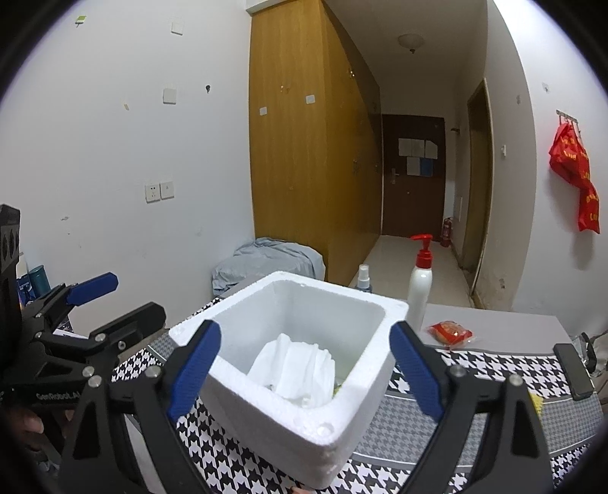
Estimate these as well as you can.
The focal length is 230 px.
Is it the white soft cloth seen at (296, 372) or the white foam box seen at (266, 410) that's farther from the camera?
My answer is the white soft cloth.

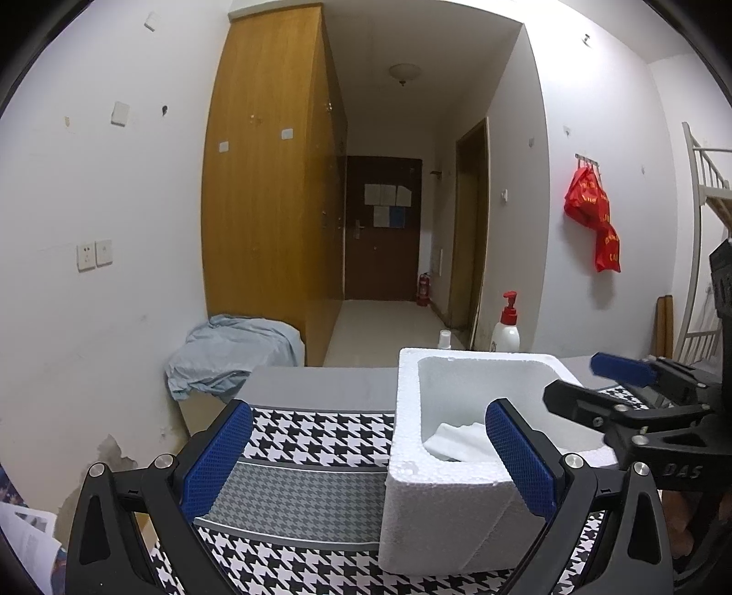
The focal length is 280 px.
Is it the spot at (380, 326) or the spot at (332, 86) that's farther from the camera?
My answer is the spot at (380, 326).

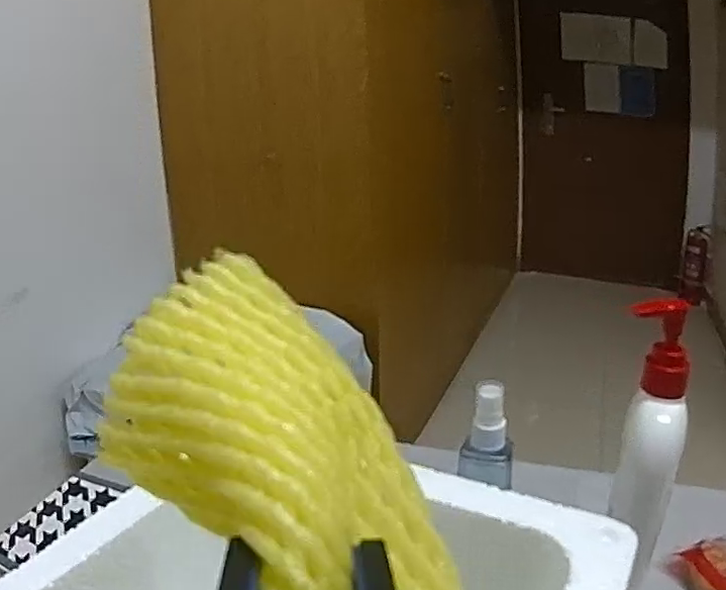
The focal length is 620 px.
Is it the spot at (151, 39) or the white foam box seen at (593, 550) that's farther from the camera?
My answer is the spot at (151, 39).

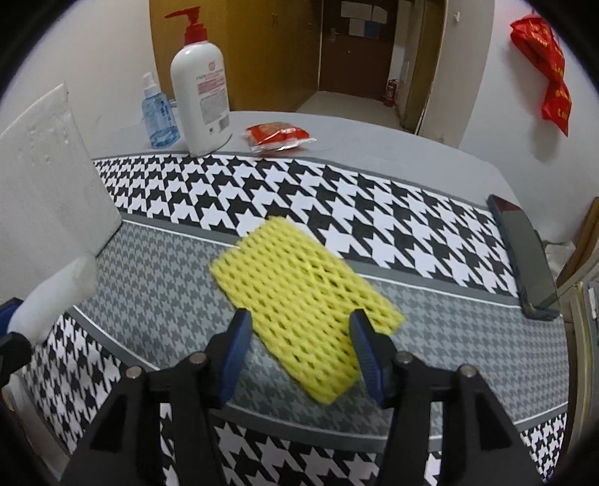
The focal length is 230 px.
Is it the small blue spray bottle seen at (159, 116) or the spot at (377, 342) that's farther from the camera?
My answer is the small blue spray bottle seen at (159, 116).

